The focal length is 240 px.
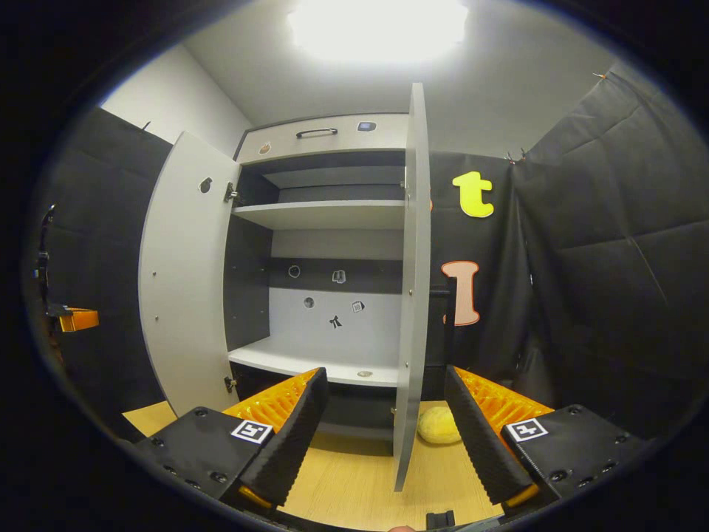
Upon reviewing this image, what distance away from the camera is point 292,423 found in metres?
0.08

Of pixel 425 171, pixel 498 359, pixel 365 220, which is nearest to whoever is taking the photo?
pixel 425 171

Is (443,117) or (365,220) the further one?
(443,117)

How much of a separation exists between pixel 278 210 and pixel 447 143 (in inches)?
47.42

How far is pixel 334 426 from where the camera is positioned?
1.600 feet

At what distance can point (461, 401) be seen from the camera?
99 millimetres

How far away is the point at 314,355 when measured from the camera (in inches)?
26.41

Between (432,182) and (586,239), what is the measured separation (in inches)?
33.65

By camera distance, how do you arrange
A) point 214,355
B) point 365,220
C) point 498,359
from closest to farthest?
point 214,355 < point 365,220 < point 498,359

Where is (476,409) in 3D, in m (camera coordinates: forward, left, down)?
(0.080, -0.054, 0.076)

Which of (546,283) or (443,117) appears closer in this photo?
(546,283)

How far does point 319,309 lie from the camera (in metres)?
0.82

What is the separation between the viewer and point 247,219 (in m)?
0.67

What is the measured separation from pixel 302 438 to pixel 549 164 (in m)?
1.22

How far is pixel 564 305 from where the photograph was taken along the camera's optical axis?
2.042 ft

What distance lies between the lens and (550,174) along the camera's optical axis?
0.69m

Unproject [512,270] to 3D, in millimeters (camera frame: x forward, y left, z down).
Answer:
(984, -778, 19)

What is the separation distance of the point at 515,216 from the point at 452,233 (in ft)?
1.27

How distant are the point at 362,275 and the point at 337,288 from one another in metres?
0.10

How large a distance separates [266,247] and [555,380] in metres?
1.30

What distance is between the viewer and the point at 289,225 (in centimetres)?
77.8

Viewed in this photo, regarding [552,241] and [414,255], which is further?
[552,241]

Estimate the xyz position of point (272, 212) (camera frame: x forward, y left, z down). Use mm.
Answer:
(596, 221, -161)
